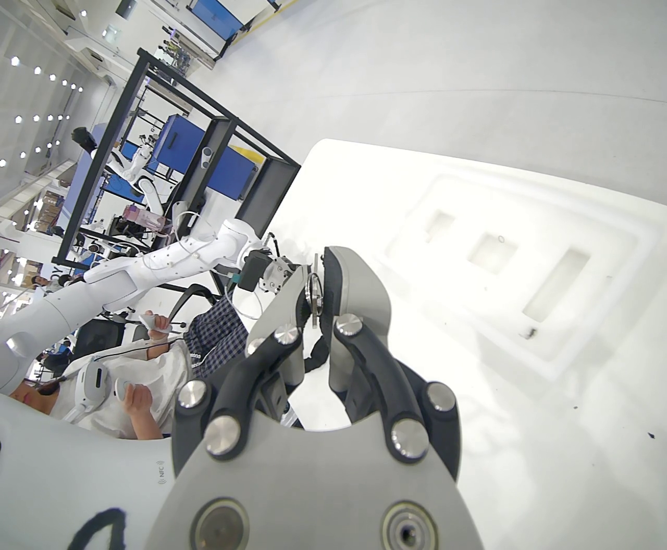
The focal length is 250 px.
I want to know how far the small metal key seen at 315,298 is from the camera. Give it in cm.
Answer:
Roughly 11.3 cm from the viewpoint.
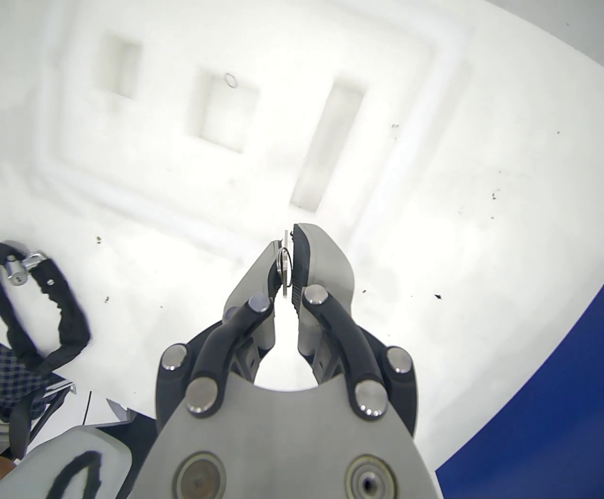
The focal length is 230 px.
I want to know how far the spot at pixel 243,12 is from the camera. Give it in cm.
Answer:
Roughly 14.9 cm from the viewpoint.
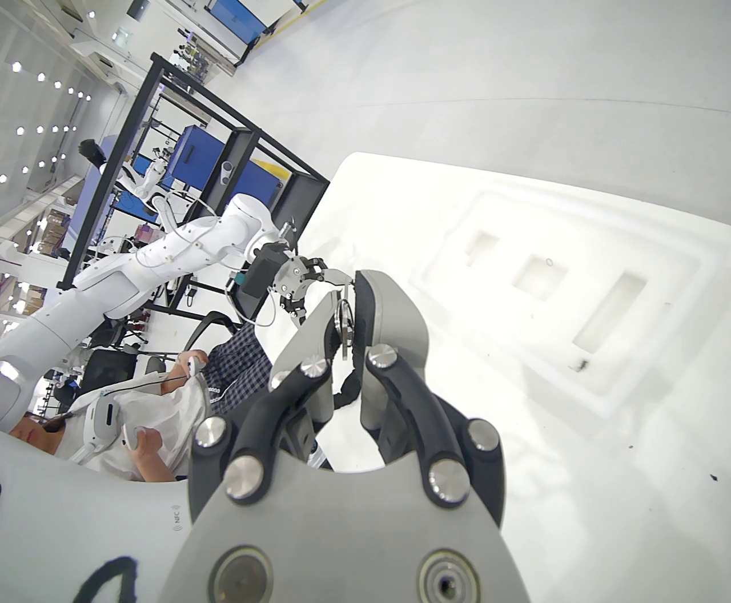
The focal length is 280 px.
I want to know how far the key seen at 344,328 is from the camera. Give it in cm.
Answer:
Roughly 11.3 cm from the viewpoint.
